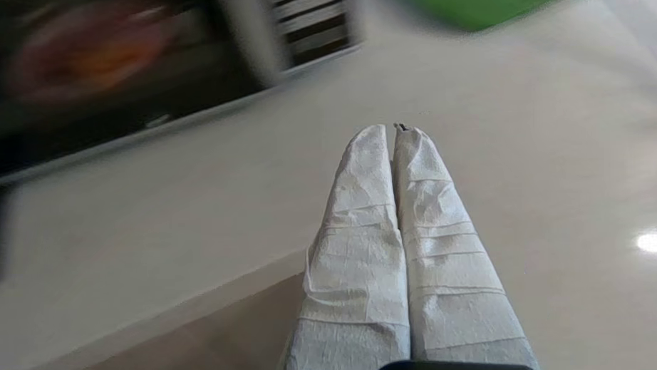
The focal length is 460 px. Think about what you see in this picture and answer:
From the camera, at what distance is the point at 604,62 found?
537 mm

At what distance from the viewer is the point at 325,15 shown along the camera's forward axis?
53.6 centimetres

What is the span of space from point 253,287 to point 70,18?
0.297 metres

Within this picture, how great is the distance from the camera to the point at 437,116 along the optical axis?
1.739 ft

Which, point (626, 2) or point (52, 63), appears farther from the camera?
point (626, 2)

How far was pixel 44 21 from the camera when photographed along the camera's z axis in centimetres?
40.8

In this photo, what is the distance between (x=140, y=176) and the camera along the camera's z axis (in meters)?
0.540

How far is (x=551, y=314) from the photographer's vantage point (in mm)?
370

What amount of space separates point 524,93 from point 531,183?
0.442ft

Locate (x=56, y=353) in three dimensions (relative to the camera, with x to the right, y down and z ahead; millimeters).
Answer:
(-242, 149, 421)

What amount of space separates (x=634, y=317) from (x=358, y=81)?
1.280 ft

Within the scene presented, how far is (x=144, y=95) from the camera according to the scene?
19.62 inches

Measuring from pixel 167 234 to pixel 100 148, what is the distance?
0.457ft

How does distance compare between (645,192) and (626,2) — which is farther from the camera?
(626,2)

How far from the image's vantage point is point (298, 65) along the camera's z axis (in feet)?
1.884

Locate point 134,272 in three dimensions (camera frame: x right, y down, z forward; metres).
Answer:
(-0.190, 0.086, 0.461)

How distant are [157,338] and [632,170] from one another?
48.5 cm

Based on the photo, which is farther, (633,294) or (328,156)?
(328,156)

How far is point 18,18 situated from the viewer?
0.399 metres

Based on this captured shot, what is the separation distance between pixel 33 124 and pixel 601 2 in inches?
28.33

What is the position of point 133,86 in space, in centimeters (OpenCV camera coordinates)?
(-20.5, -10.4, 48.7)
